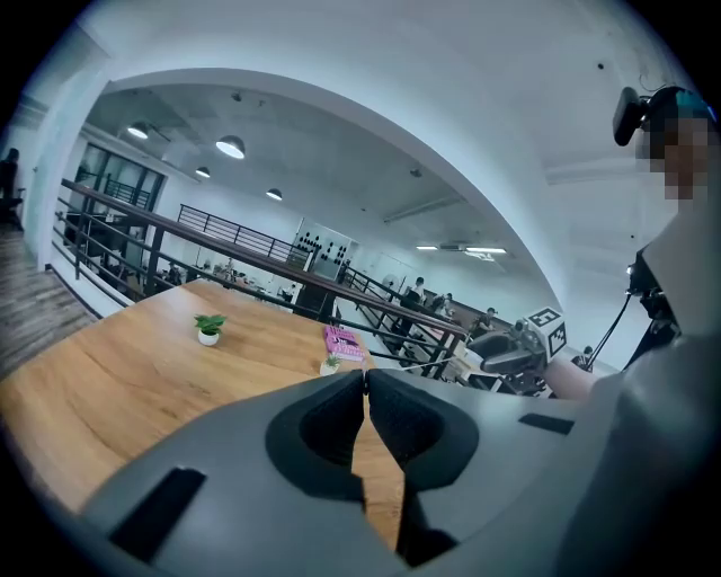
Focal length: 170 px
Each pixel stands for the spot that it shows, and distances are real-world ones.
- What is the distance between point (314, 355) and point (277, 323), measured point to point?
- roughly 25.4 centimeters
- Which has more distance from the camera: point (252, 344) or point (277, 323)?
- point (277, 323)
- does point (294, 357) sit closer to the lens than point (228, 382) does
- no
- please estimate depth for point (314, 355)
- roughly 65.2 centimeters
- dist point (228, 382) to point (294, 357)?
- roughly 26.0 centimeters
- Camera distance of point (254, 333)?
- roughly 59.5 centimeters
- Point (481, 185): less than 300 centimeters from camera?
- yes
